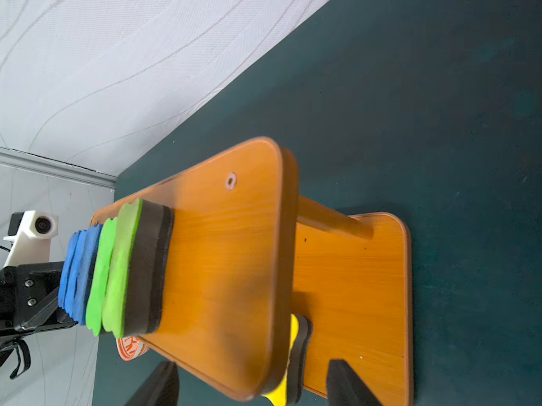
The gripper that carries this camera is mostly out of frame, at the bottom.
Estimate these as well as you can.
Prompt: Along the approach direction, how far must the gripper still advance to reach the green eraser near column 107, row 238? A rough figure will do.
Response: The green eraser near column 107, row 238: 8 centimetres.

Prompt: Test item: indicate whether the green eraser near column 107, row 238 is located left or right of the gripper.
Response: Left, I think.

